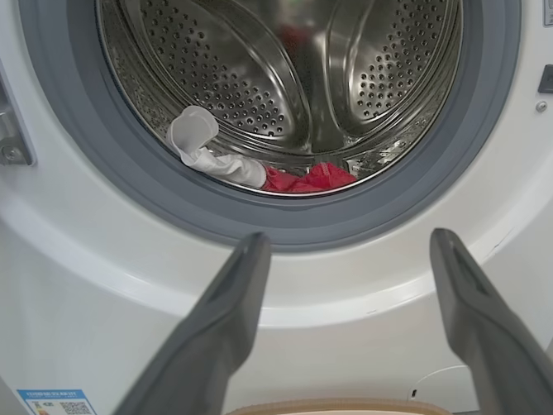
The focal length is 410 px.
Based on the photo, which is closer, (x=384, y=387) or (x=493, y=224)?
(x=493, y=224)

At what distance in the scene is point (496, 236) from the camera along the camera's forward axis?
337mm

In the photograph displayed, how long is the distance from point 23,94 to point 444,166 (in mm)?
314

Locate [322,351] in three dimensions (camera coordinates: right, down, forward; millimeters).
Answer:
(52, 161, 449)

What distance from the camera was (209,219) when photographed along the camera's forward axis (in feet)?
1.22

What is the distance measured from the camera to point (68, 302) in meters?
0.39

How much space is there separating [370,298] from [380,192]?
0.365 ft

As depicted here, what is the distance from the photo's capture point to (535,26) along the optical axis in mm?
251

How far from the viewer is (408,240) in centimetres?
36.2

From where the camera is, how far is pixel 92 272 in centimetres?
37.8

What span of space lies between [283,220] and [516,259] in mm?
221

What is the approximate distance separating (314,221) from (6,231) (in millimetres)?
242

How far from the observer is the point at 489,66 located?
0.27 meters

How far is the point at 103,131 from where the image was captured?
0.32 m

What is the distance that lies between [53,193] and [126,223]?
0.06 meters

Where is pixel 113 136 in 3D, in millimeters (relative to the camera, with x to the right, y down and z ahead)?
(-118, -53, 325)

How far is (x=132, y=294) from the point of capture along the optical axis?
0.39 meters

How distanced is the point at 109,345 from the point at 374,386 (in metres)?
0.29

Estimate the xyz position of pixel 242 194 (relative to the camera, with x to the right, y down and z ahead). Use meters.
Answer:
(-0.029, -0.012, 0.385)

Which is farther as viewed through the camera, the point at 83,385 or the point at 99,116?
the point at 83,385

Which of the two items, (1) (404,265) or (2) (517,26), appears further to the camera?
(1) (404,265)
